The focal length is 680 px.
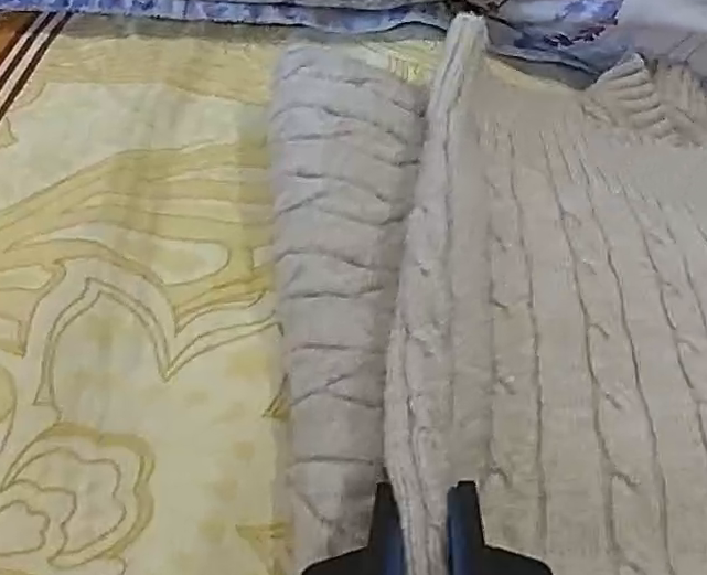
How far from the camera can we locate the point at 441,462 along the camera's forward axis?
0.12m

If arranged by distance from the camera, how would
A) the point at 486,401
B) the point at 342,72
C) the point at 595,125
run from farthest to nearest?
the point at 595,125, the point at 342,72, the point at 486,401

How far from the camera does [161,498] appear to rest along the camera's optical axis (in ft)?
0.42

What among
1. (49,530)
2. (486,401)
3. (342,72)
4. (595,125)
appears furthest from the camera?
(595,125)

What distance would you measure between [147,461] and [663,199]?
18.5 centimetres

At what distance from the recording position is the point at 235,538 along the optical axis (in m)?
0.13

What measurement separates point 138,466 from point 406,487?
56 mm

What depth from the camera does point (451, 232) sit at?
0.537 ft

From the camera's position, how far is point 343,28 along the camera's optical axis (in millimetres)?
253

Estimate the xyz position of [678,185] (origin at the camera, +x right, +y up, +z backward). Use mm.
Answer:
(119, 40, -229)

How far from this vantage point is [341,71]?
19.1 centimetres

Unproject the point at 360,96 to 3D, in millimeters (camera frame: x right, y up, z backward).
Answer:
(1, 54, -186)

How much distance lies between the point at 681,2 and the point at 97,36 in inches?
9.08

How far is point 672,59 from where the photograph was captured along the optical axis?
26.3 centimetres

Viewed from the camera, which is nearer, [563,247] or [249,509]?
[249,509]

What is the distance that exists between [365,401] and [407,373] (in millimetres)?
10

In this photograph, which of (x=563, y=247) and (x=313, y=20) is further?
(x=313, y=20)

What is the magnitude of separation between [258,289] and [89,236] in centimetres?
4.8

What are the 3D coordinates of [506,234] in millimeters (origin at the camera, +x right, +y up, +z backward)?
(41, 15, -180)

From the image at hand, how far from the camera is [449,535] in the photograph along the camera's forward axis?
10.4 cm

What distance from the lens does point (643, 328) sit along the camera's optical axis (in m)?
0.16

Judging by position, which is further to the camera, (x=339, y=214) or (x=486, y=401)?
(x=339, y=214)
